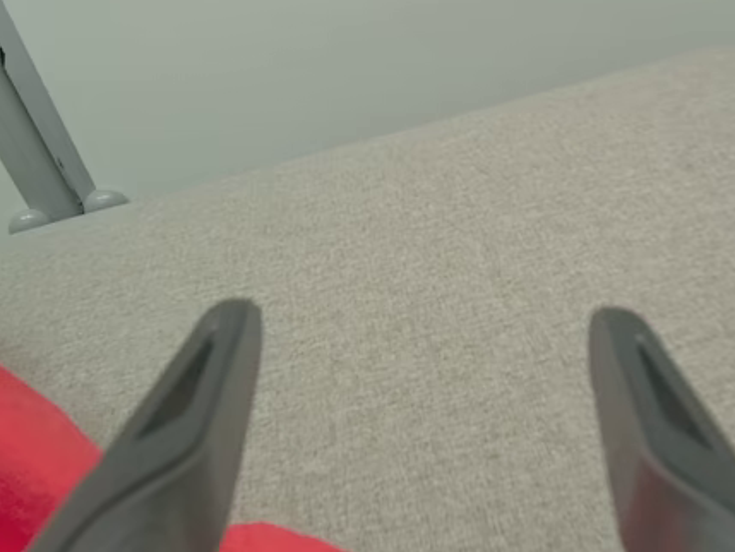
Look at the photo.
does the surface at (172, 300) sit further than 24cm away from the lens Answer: yes
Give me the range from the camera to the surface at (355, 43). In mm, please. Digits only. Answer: 707
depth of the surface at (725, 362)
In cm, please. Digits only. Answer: 23.9
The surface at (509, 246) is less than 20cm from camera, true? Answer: no
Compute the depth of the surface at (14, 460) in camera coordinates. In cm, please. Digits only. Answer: 24.1
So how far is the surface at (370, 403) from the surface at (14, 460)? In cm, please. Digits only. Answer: 10.2
